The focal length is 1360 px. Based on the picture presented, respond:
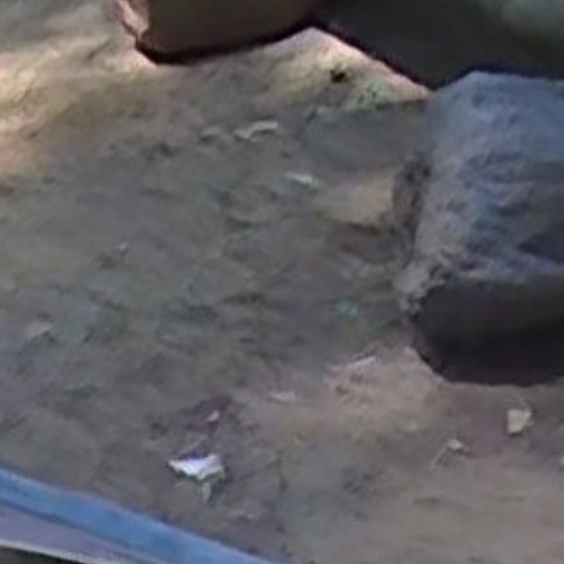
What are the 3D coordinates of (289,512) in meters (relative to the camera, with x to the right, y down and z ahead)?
(0.006, 0.185, 1.081)

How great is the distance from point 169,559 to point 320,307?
0.40 metres

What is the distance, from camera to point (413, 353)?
4.067ft

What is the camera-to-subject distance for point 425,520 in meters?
1.03

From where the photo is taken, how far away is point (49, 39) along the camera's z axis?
2102mm

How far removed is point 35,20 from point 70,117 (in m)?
0.43

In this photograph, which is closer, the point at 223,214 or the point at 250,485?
the point at 250,485

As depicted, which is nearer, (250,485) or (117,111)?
(250,485)

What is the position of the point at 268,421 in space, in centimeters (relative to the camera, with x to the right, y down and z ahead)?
(-1.2, 12.2, 118.6)

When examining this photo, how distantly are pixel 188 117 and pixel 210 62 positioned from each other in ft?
0.51

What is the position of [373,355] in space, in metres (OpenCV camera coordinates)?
(0.084, 0.068, 1.247)

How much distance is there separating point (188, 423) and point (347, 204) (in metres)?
0.39

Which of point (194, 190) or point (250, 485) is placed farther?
point (194, 190)

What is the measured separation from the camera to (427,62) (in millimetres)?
1737

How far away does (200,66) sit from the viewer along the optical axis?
6.300ft

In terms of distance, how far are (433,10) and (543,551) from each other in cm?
83.8

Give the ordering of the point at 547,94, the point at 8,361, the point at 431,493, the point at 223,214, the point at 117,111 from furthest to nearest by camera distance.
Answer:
the point at 117,111, the point at 223,214, the point at 8,361, the point at 547,94, the point at 431,493

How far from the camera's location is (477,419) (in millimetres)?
1131

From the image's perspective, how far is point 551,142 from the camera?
1.13 metres

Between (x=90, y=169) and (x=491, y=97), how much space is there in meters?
0.69

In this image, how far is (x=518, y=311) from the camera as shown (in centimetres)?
114.4

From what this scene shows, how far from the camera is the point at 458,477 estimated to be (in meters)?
1.08

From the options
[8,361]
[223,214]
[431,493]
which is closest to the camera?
[431,493]
